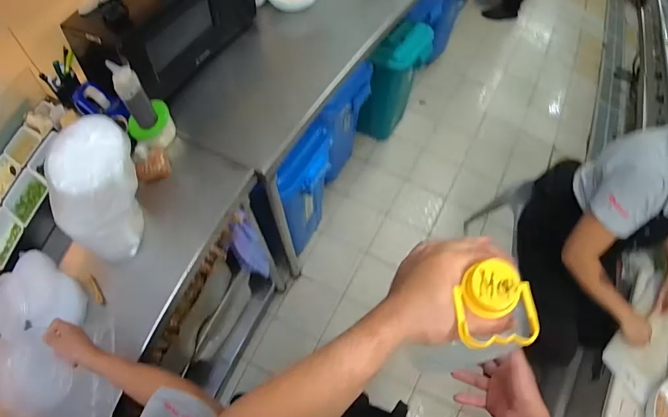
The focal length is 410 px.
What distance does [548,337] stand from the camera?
4.154 feet

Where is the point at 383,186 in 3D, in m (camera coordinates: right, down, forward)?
(0.237, -0.109, 1.959)

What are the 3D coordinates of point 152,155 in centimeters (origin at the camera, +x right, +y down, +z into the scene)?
(-41.4, -13.0, 85.9)

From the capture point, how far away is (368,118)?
1.849 m

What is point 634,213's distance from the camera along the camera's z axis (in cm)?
71.8

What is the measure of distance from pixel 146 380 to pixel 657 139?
112.3 cm

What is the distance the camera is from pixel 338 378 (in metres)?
0.369

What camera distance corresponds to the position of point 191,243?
79.5 cm

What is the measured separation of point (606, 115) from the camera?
2364 millimetres

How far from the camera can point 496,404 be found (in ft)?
1.747

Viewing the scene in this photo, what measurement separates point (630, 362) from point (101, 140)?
135.8cm

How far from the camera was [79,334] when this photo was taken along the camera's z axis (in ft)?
1.832

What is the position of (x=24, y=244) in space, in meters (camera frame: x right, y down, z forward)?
(-0.785, 0.052, 0.799)

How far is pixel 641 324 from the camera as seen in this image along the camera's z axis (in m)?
0.810

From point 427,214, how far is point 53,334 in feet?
5.401
